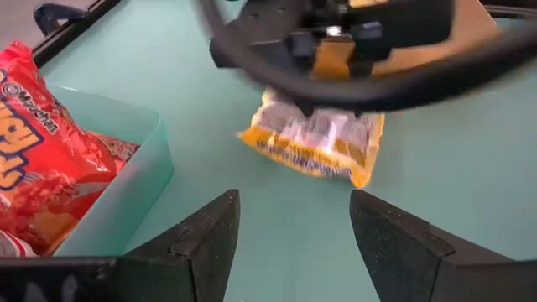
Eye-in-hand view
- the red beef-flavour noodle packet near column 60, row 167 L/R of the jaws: left
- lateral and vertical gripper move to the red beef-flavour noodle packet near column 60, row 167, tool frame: left 16.3 cm, down 2.1 cm
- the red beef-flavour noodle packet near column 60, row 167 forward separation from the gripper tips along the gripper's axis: 8.3 cm
